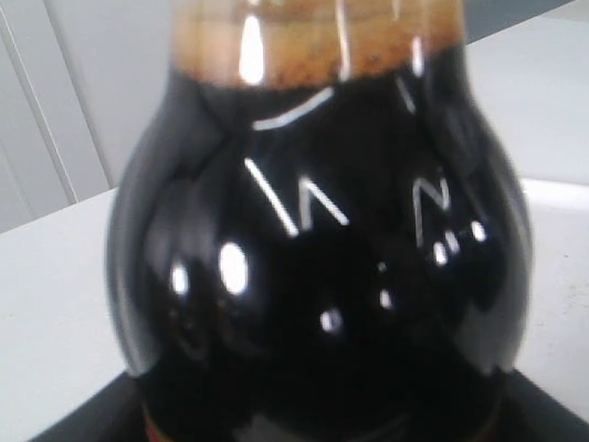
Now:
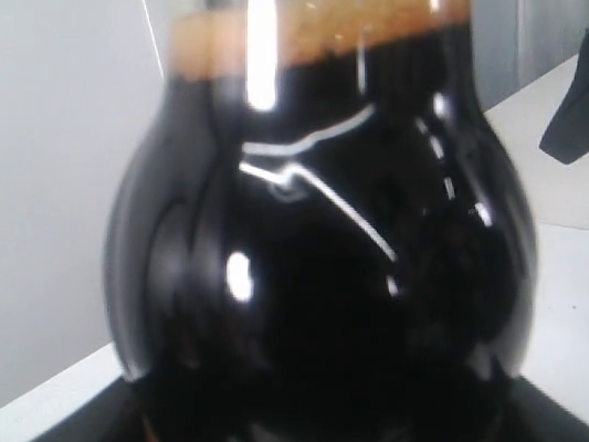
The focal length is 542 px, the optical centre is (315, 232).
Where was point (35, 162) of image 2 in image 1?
out of view
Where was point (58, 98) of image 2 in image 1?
out of view
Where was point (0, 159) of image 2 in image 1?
out of view
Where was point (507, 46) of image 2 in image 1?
out of view
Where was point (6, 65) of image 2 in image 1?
out of view
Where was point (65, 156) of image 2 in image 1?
out of view
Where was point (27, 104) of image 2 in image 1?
out of view
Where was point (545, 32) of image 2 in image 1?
out of view
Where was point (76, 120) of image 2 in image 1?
out of view
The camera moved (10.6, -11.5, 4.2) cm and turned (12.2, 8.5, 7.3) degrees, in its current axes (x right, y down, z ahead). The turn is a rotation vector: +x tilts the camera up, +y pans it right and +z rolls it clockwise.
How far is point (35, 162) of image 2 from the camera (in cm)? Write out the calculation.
Same point in image 1: out of view, so can't triangulate
Depth ≈ 83.7 cm
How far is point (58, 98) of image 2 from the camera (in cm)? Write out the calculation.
Same point in image 1: out of view, so can't triangulate
Depth ≈ 84.5 cm
